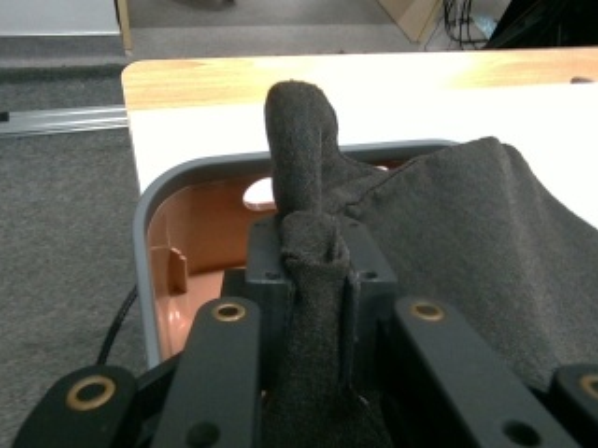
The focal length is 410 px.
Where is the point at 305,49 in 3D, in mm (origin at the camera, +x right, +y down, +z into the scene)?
(22, -656, 1529)

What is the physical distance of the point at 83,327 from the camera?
2.658 feet

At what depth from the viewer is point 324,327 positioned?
0.272ft

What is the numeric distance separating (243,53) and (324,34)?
377mm

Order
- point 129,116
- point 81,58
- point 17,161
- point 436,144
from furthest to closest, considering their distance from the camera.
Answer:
point 81,58, point 17,161, point 129,116, point 436,144

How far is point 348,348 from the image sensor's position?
0.082 metres

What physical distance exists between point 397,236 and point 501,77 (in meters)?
0.442

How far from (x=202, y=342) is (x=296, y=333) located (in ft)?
0.081

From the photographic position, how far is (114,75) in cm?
123.7

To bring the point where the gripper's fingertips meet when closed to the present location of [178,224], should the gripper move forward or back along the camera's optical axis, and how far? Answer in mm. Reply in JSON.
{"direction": "forward", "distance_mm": 82}

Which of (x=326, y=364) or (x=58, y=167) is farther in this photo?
(x=58, y=167)

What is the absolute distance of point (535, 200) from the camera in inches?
7.05

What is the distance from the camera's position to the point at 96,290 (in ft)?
2.819

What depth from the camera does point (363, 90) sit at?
0.429 metres

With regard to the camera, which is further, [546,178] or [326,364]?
[546,178]

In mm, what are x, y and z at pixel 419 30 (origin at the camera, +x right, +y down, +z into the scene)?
(489, -790, 1700)

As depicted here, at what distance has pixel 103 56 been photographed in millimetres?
1270

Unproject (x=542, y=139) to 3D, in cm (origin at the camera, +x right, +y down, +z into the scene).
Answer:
(23.5, -8.2, 41.4)

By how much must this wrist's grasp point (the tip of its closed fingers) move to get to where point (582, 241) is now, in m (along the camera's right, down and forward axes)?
(0.111, -0.001, 0.053)

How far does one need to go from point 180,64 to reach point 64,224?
2.351ft

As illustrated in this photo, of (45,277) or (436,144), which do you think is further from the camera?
(45,277)

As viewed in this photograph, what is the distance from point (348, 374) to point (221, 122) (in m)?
0.278

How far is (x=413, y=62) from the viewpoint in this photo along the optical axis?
1.581 ft

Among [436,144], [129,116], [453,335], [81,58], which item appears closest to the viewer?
[453,335]

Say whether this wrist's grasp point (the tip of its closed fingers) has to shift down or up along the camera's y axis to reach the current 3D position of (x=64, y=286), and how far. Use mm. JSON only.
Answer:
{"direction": "down", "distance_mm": 131}

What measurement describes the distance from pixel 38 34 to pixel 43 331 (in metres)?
0.897

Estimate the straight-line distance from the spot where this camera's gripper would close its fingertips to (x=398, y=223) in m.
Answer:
0.063
